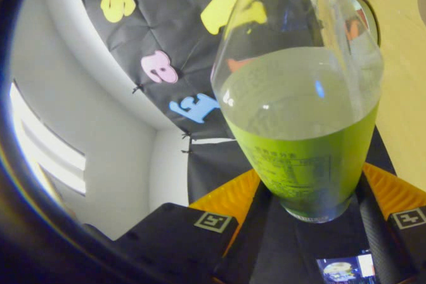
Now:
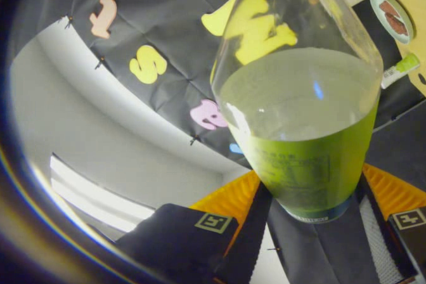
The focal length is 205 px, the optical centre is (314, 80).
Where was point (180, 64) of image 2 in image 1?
[147, 10]
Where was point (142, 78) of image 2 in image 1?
[108, 16]
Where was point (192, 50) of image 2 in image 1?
out of view
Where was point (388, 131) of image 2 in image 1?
hidden
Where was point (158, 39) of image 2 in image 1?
out of view
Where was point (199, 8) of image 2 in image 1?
out of view
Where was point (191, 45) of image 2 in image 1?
out of view
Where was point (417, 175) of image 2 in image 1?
hidden
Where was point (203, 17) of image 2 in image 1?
out of view
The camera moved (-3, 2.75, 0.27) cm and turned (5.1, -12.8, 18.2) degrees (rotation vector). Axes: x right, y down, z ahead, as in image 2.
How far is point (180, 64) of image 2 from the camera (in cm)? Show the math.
Match in image 1: (147, 10)
Lens distortion: too large to triangulate
Depth ~ 82.1 cm
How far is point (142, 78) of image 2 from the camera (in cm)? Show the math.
Match in image 1: (108, 16)
Lens distortion: too large to triangulate
Depth ~ 80.6 cm
